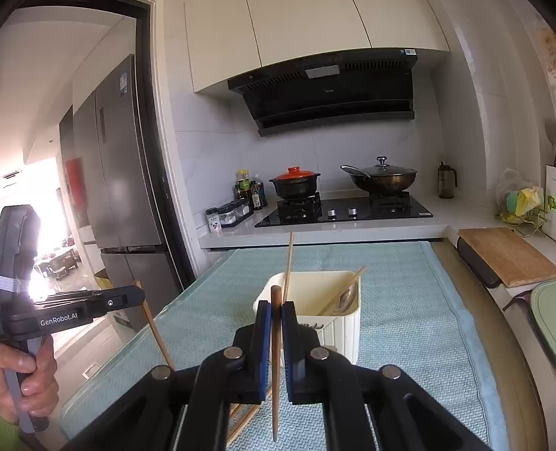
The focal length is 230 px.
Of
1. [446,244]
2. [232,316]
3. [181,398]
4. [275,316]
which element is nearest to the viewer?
[181,398]

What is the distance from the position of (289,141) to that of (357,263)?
93.1 cm

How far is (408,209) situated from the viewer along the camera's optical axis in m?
0.892

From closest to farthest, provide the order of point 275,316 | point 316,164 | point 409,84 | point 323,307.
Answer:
point 275,316
point 323,307
point 409,84
point 316,164

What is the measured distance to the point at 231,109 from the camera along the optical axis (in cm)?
137.4

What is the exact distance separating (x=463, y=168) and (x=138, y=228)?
5.505ft

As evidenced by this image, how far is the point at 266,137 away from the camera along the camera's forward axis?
1.373m

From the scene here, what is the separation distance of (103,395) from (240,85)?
1.228m

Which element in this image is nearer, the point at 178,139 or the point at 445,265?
the point at 445,265

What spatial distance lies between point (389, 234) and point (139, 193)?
3.664ft

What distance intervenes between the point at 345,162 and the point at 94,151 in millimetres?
1549

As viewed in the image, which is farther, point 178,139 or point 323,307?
point 178,139

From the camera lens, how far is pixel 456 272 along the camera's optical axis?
19.49 inches

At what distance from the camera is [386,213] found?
886 mm

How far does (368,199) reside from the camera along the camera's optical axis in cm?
115.9

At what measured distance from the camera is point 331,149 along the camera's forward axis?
127.9 centimetres

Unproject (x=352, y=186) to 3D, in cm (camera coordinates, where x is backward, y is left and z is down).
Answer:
(-130.7, -43.3, -23.4)

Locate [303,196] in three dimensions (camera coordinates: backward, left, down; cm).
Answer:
(-110.5, -12.4, -13.7)

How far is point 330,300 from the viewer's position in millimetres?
410

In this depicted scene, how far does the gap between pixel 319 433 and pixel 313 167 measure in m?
1.301

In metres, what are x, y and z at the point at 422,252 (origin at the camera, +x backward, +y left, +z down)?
(-0.638, -0.461, 0.078)

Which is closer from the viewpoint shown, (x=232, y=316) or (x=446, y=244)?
(x=232, y=316)

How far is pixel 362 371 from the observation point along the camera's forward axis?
65mm
